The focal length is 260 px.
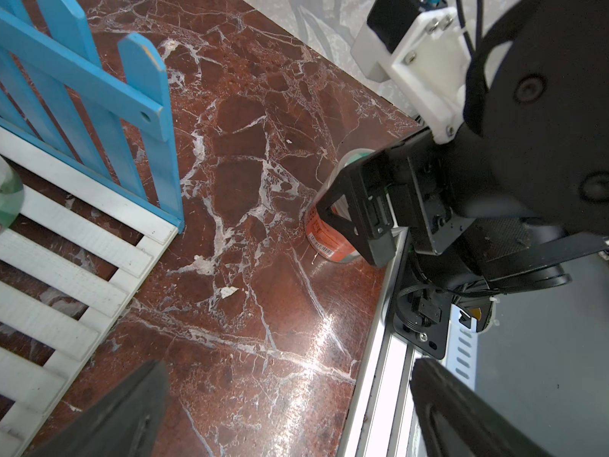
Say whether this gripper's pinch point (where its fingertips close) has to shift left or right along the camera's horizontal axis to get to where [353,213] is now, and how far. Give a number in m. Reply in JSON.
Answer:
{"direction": "right", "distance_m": 0.038}

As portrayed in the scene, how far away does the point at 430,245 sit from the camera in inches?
6.16

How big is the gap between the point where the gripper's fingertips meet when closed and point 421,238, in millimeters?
109

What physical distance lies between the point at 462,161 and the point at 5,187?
30.3 cm

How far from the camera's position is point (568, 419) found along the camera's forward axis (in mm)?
324

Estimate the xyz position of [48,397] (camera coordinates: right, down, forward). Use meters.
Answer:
(-0.168, 0.103, 0.156)

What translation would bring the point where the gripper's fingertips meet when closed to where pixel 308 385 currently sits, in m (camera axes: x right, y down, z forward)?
(0.010, 0.085, 0.141)

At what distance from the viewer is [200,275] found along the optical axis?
236 millimetres

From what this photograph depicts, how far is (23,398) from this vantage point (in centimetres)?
15.2

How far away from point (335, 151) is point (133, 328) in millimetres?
302

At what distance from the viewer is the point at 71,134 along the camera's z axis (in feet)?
0.590

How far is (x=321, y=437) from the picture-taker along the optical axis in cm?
22.4

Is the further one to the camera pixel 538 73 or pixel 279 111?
pixel 279 111

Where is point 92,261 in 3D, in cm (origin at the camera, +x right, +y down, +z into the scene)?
(-17.5, 2.5, 19.9)

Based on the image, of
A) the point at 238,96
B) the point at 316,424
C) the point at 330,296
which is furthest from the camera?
the point at 238,96

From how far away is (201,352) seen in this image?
21.4 cm

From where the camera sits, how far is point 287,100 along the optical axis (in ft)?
1.205

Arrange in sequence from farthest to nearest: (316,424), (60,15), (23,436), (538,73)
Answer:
1. (316,424)
2. (23,436)
3. (60,15)
4. (538,73)

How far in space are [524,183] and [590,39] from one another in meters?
0.031

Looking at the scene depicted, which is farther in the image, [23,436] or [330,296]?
[330,296]

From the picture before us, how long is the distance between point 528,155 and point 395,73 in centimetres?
11.2

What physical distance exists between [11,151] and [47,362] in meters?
0.165

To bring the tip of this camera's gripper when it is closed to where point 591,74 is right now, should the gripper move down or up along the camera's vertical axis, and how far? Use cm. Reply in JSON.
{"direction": "up", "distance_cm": 8.3}

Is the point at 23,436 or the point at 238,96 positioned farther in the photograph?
the point at 238,96

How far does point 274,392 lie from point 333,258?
134 millimetres

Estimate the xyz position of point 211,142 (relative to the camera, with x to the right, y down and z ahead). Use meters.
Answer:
(-0.110, -0.095, 0.295)

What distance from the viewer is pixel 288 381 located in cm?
23.1
